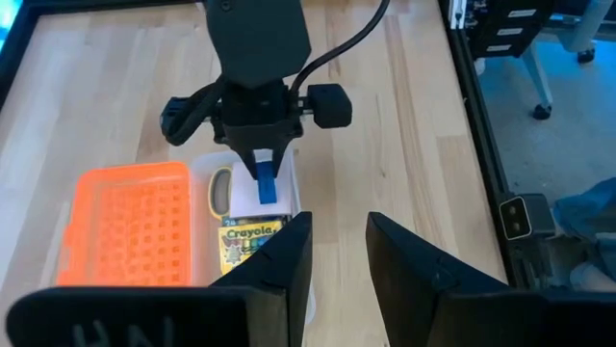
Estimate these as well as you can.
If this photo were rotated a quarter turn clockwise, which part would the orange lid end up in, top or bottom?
Top
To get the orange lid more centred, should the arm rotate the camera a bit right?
No
